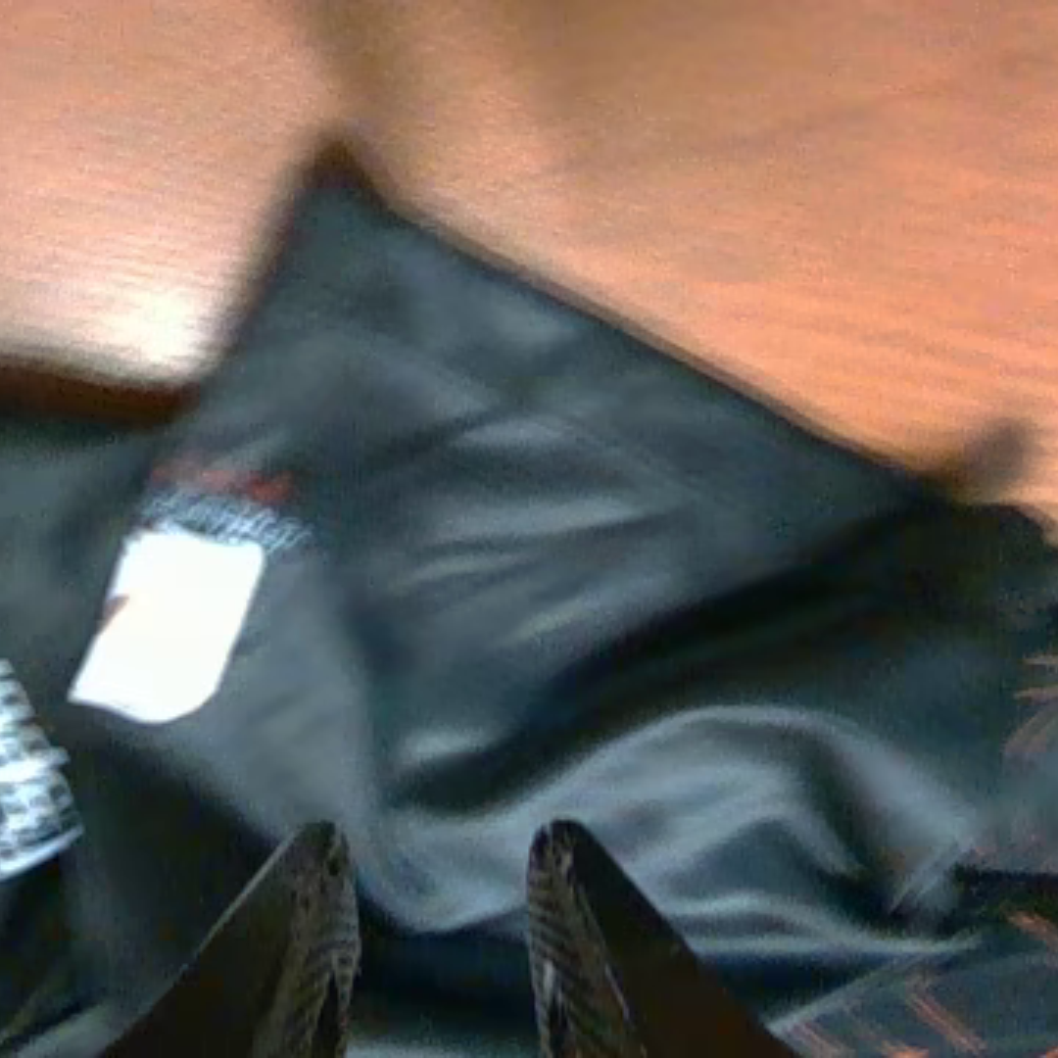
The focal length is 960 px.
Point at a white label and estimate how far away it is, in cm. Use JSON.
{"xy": [183, 586], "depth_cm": 17.8}
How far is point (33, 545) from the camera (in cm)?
17.2
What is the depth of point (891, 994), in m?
0.240
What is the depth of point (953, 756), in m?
0.185
